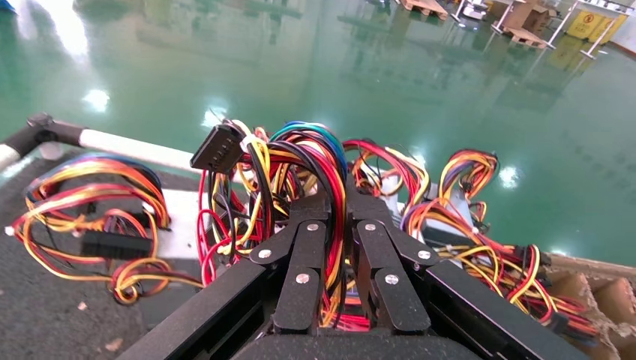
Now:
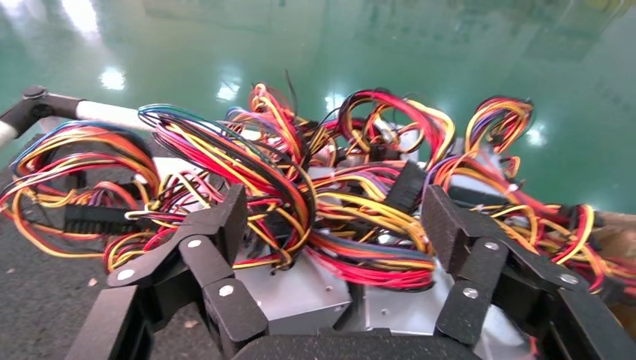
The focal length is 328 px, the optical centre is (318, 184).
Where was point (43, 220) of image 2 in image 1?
[48, 242]
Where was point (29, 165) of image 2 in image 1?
[42, 191]
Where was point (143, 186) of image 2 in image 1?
[152, 216]
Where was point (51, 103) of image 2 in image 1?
[55, 130]
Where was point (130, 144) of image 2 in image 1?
[142, 177]
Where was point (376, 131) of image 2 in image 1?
[361, 175]
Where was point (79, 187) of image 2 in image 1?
[88, 213]
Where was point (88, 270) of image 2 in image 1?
[79, 294]
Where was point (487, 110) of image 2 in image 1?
[457, 161]
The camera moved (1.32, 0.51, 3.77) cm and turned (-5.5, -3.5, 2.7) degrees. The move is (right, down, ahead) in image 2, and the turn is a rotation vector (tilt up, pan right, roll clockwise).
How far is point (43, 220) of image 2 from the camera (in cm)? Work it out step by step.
In image 1: (48, 242)
Lens distortion: small
Corrected for the turn = (48, 242) rotated by (5.5, 3.5, -2.7) degrees = (85, 219)
Parallax in x = 85 - 43 = 42 px
Pixels from centre = 85 - 318 = -233 px
Depth = (focal length · move right - pixels from centre · move ahead) / parallax = (328 · 1.32 - (-233) · 3.77) / 42 = (432.96 - (-878.41)) / 42 = 1311.37 / 42 = 31.2 cm
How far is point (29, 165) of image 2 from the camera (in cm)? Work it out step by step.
In image 1: (42, 191)
Lens distortion: small
Corrected for the turn = (42, 191) rotated by (5.5, 3.5, -2.7) degrees = (74, 172)
Parallax in x = 74 - 29 = 45 px
Pixels from centre = 74 - 318 = -244 px
Depth = (focal length · move right - pixels from centre · move ahead) / parallax = (328 · 1.32 - (-244) · 3.77) / 45 = (432.96 - (-919.88)) / 45 = 1352.84 / 45 = 30.1 cm
